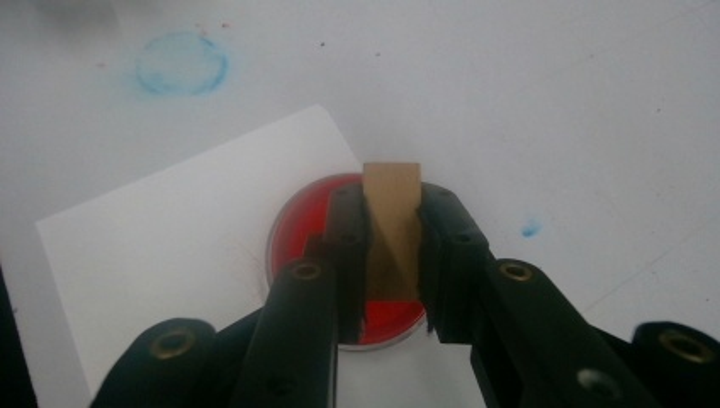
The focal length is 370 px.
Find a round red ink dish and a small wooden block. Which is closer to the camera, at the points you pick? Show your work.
Round red ink dish: at (393, 318), depth ≈ 15.2 cm
Small wooden block: at (391, 179), depth ≈ 9.7 cm
Comparison: 9.7 < 15.2
Closer: small wooden block
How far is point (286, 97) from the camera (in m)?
0.203
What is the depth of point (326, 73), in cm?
21.2
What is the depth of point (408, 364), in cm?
16.1
